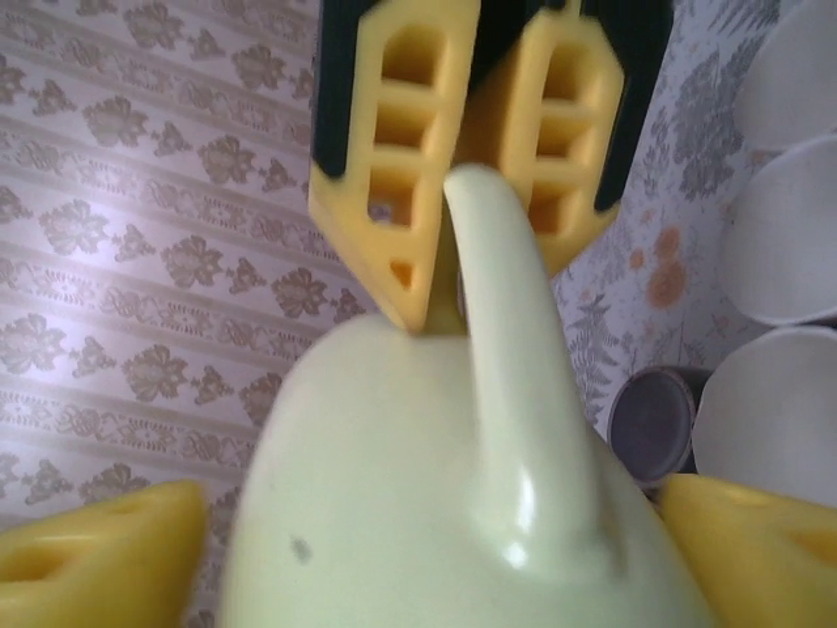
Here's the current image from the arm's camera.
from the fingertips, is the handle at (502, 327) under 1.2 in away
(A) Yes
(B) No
B
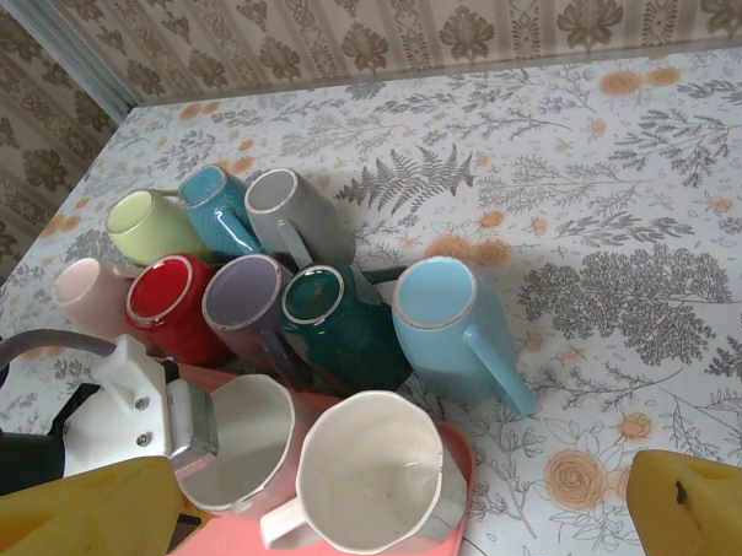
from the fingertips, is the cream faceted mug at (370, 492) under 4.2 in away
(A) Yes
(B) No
B
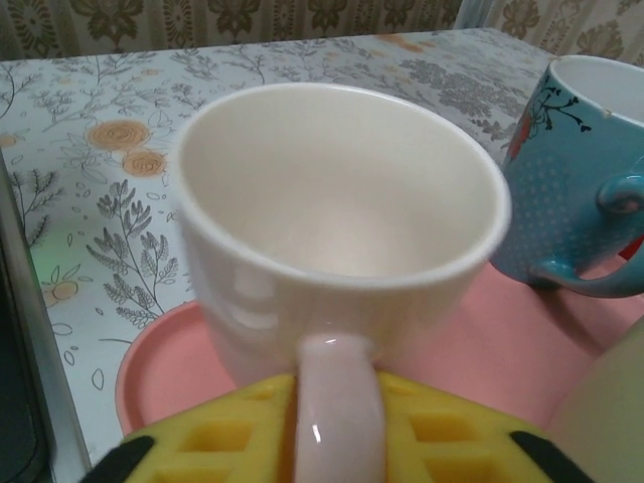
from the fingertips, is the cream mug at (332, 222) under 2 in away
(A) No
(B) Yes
A
